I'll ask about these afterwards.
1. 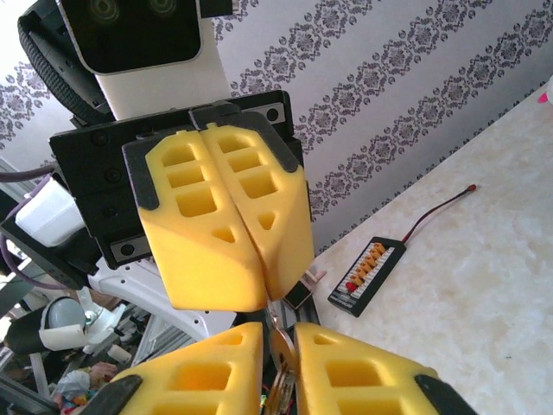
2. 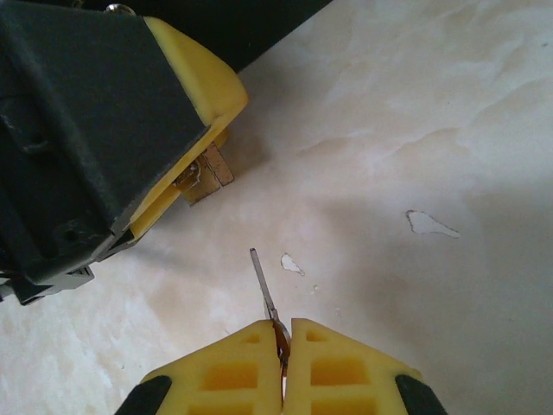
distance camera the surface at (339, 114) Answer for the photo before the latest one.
About 67.9 cm from the camera.
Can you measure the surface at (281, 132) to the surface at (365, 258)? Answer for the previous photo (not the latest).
They're about 45.1 cm apart.
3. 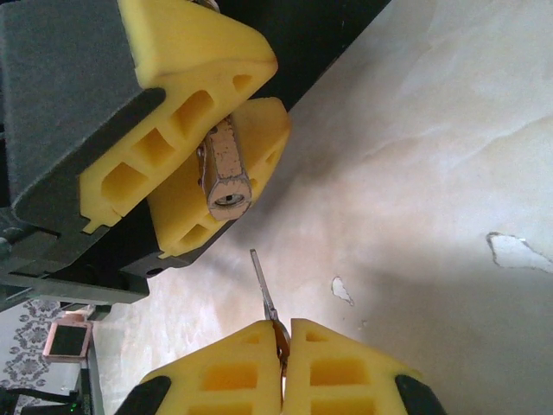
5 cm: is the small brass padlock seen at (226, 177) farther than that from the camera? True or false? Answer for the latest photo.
true
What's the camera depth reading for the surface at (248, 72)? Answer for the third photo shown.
Somewhere near 8.4 cm.
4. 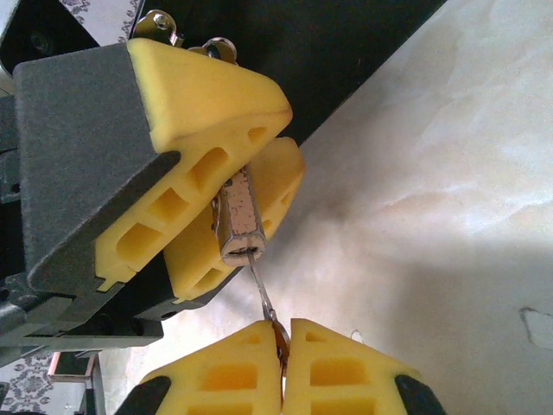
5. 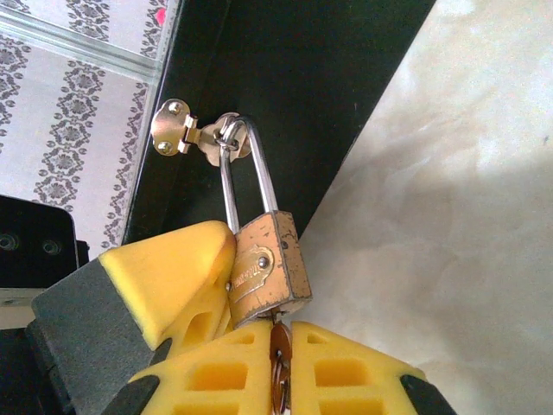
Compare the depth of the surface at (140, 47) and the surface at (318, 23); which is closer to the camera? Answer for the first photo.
It looks like the surface at (140, 47) is nearer.
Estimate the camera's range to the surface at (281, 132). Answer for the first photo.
It's 16.7 cm away.
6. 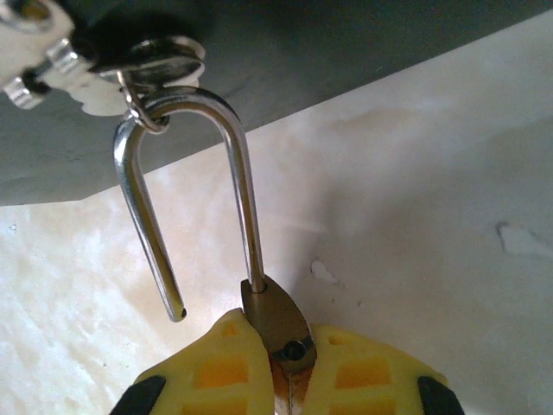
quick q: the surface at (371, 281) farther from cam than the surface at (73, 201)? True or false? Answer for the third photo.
true
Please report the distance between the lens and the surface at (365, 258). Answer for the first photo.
Approximately 57.6 cm.
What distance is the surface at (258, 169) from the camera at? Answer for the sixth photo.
It's 11.1 cm away.
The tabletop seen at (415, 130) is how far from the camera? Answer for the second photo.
11.2 cm.
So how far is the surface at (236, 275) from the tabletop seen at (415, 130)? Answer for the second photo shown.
Looks like 9.1 cm.
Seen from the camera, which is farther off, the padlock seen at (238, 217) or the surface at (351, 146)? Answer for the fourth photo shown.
The surface at (351, 146).
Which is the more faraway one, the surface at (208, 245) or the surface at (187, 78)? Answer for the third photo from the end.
I think the surface at (208, 245).
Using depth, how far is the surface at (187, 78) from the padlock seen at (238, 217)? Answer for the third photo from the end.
It's about 3.5 cm.
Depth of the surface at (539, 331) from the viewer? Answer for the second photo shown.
Its depth is about 8.6 cm.
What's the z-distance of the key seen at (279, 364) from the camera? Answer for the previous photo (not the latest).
8.3 cm, roughly.
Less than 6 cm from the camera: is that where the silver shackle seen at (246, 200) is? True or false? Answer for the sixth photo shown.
false
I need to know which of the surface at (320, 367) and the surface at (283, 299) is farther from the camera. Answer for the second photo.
My answer is the surface at (283, 299).
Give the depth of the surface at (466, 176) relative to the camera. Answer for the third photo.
It's 8.4 cm away.
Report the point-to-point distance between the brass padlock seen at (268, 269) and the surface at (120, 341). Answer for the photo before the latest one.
About 4.5 cm.
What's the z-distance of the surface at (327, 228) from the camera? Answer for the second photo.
12.6 cm, roughly.
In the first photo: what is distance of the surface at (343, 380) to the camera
I'd say 7.3 cm.
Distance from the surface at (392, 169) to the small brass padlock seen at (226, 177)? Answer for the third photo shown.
Somewhere around 5.2 cm.
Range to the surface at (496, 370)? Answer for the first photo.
It's about 34.4 cm away.
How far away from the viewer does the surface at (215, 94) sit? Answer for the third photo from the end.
I'd say 7.8 cm.
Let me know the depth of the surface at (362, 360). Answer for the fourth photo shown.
About 7.0 cm from the camera.
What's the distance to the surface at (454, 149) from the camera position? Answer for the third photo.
It's 8.8 cm away.
